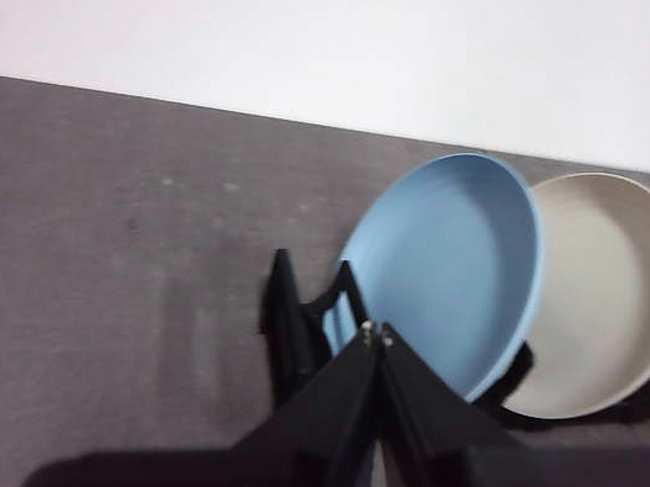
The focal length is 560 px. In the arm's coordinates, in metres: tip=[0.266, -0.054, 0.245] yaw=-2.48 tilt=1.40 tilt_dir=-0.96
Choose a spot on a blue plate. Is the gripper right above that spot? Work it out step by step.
Blue plate: at (445, 252)
Where the gripper would land: below the picture
Offset right in the picture ≈ 0.088 m
Offset up in the picture ≈ 0.250 m
Picture right, in the arm's axes = (cos(yaw), sin(yaw)) = (cos(-2.48), sin(-2.48)) = (-0.789, -0.614)
Picture up, in the arm's axes = (-sin(yaw), cos(yaw)) = (0.614, -0.789)
Move = offset right · picture right + offset up · picture up = 0.088 · (-0.789, -0.614) + 0.250 · (0.614, -0.789) = (0.084, -0.251) m
Target = tip + move = (0.266, -0.054) + (0.084, -0.251) = (0.350, -0.305) m
Distance to move = √(0.084² + (-0.251)²) = 0.265 m
Lined up (within 0.02 m)? 0.265 ≥ 0.02, so no
